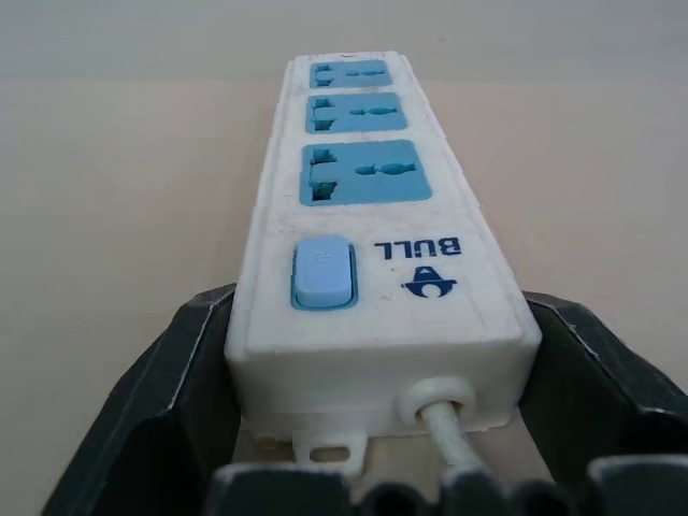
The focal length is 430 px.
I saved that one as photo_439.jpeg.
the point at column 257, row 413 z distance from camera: 3 in.
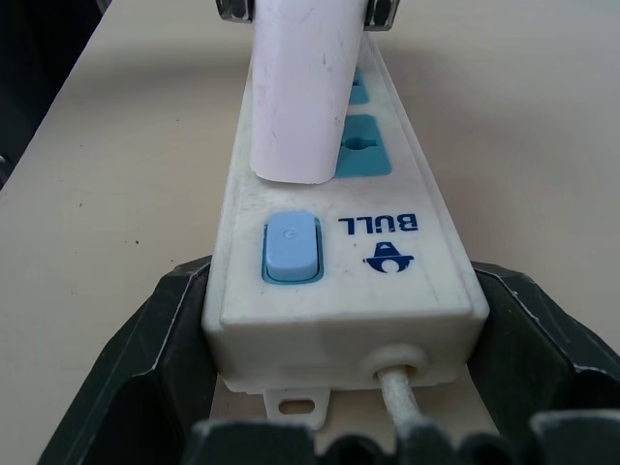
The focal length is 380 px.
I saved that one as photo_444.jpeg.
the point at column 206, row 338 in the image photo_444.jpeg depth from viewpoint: 3 in.
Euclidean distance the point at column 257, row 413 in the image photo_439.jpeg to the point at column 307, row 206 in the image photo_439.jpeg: 2 in.
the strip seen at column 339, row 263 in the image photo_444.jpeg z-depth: 3 in.
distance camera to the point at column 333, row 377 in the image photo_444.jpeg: 3 in.
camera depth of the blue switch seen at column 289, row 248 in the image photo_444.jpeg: 3 in.
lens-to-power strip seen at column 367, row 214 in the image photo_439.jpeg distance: 4 in.
